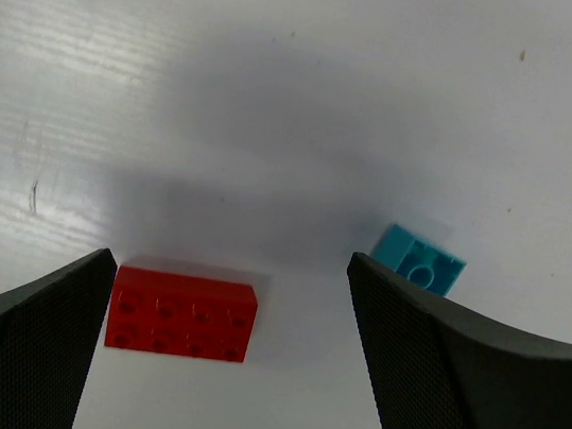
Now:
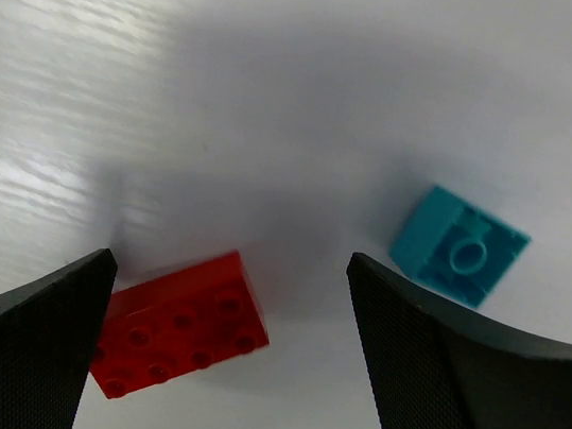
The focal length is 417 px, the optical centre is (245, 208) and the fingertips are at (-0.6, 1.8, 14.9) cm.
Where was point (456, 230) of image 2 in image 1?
[411, 259]
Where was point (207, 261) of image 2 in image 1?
[222, 281]
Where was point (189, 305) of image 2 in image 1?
[202, 305]
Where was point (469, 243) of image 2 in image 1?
[420, 268]
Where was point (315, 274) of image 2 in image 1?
[304, 291]
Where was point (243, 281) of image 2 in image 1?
[254, 308]
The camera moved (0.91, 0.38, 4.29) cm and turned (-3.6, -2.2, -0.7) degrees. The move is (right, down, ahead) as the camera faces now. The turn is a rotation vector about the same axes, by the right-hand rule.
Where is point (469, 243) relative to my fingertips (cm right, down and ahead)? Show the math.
Same point in image 1: (420, 268)
Lens distortion: small
With the camera's turn undone = (420, 268) rotated by (3.6, 2.2, 0.7) degrees = (437, 244)
Shift in x = 437 - 469 = -32 px
Pixels from centre = 437 - 245 = 192 px
Depth = (focal length · move right - pixels from centre · move ahead) / shift = (417 · 0.91 - 192 · 4.29) / (-32) = (379.47 - 823.68) / (-32) = -444.21 / (-32) = 13.9 cm
Right of the camera = (x - centre x) · depth / focal length = (469 - 245) · 13.9 / 417 = 7.5 cm
Down from the camera = (y - centre y) · depth / focal length = (243 - 208) · 13.9 / 417 = 1.2 cm
Offset = (right, down, depth) - fingertips = (7.5, 1.2, 13.9) - (-0.6, 1.8, 14.9) = (8.1, -0.6, -1.0) cm
Would closing now pinch that exact spot? no
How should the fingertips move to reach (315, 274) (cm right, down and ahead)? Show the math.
Same point in image 1: (304, 291)
Lens distortion: small
With the camera's turn undone = (304, 291) rotated by (3.6, 2.2, 0.7) degrees = (319, 265)
Shift in y = 265 - 274 = -9 px, too small to triangulate
Depth ≈ 15.6 cm
Right of the camera = (x - centre x) · depth / focal length = (315 - 245) · 15.6 / 417 = 2.6 cm
Down from the camera = (y - centre y) · depth / focal length = (274 - 208) · 15.6 / 417 = 2.5 cm
Offset = (right, down, depth) - fingertips = (2.6, 2.5, 15.6) - (-0.6, 1.8, 14.9) = (3.2, 0.7, 0.7) cm
Would closing now pinch that exact spot? maybe
